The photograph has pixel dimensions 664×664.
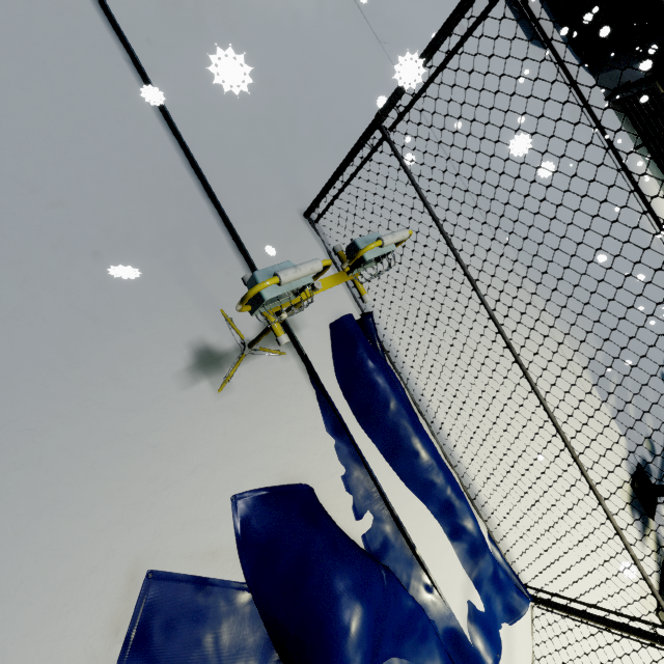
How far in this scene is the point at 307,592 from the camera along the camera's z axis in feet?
8.27

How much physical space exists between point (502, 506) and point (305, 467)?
274 centimetres

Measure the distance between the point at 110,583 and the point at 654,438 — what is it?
1087cm

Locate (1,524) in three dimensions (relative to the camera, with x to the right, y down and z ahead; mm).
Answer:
(-2051, 1194, 2061)

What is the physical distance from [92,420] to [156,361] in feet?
1.98

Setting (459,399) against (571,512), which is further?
(571,512)

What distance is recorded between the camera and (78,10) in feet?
11.5

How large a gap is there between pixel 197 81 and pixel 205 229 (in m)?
1.89

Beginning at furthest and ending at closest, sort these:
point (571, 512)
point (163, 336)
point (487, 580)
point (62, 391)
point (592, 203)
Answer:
1. point (592, 203)
2. point (571, 512)
3. point (487, 580)
4. point (163, 336)
5. point (62, 391)

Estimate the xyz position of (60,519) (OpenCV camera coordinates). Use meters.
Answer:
(-1.80, 1.24, 2.20)

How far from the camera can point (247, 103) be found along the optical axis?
162 inches

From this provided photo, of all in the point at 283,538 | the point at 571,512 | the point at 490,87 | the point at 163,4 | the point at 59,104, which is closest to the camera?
the point at 283,538

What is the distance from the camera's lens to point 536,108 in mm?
11938

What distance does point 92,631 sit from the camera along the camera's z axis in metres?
2.12

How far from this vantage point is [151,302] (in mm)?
2934

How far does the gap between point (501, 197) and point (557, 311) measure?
9.67ft

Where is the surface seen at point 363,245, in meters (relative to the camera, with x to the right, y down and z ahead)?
(0.19, -0.53, 2.04)

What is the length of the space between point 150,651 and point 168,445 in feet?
4.25

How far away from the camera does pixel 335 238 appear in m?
4.18

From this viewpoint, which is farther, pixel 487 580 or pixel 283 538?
pixel 487 580

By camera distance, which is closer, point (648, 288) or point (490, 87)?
point (490, 87)

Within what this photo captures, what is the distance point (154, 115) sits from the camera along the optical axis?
11.7ft

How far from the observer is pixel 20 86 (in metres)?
2.95
